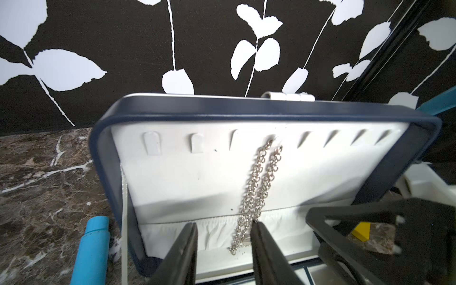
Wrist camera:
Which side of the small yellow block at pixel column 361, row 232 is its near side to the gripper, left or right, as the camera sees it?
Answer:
left
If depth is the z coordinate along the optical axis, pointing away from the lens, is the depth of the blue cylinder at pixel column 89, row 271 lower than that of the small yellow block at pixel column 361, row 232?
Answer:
yes
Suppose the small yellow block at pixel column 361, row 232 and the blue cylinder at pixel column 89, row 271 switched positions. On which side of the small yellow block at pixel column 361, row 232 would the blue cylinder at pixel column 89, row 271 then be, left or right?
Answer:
right
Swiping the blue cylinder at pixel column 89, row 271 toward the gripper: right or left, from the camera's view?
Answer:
right
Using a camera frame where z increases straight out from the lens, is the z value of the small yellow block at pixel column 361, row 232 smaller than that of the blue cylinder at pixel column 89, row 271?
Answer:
no
